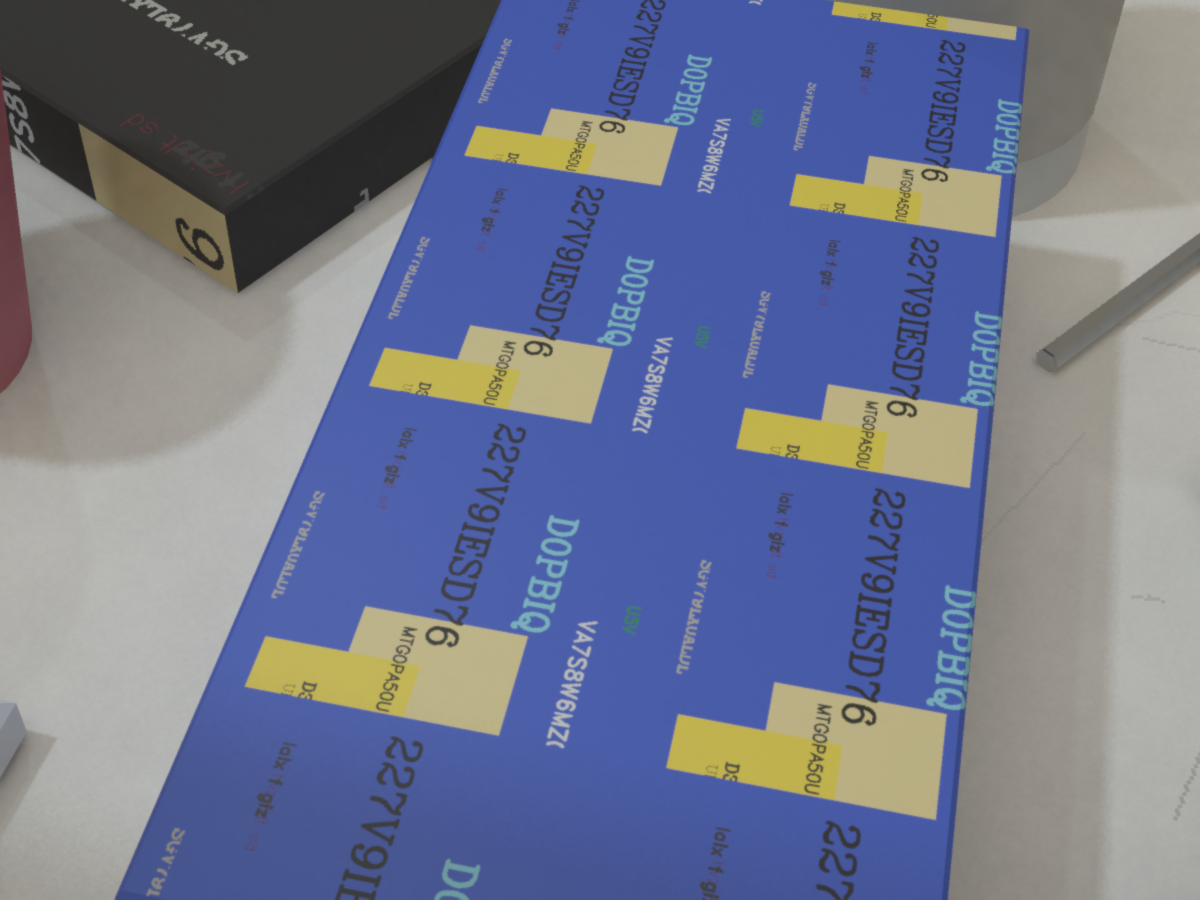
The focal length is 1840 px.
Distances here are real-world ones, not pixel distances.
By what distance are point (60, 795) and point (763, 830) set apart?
0.12m

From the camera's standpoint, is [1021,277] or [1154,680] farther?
[1021,277]

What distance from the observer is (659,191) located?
29.6 cm

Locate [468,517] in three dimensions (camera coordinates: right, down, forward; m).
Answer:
(-0.018, 0.009, 0.250)

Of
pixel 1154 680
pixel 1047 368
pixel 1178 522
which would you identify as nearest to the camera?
pixel 1154 680

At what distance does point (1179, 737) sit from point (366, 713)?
143mm

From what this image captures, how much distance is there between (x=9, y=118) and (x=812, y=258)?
0.19 m

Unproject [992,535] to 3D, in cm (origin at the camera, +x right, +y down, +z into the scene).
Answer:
(7.0, 1.5, 32.7)

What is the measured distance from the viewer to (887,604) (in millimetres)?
241

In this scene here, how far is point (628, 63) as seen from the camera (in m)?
0.32

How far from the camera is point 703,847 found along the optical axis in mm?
217

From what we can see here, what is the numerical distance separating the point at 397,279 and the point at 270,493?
0.07m

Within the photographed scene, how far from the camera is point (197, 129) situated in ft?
1.19

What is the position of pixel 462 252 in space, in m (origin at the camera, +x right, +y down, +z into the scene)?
(-0.021, -0.031, 0.285)

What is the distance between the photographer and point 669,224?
11.45 inches

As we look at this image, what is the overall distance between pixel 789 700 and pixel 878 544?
1.14 inches

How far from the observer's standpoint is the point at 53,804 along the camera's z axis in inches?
11.28

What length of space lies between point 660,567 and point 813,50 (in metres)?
0.12

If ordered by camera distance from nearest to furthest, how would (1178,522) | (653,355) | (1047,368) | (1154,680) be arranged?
(653,355) < (1154,680) < (1178,522) < (1047,368)

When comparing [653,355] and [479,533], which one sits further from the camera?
[653,355]

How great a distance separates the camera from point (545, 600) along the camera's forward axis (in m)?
0.24

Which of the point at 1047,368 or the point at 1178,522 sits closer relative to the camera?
the point at 1178,522

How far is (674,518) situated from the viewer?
0.821 feet
